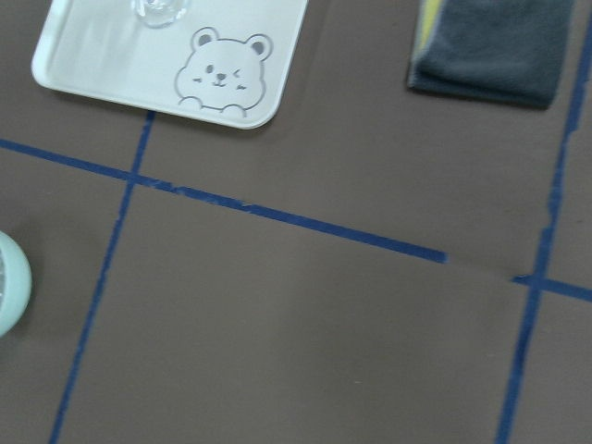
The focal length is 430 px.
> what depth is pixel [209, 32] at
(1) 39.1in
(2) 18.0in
2
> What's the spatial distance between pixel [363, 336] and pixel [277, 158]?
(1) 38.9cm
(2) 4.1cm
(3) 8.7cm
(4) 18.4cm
4
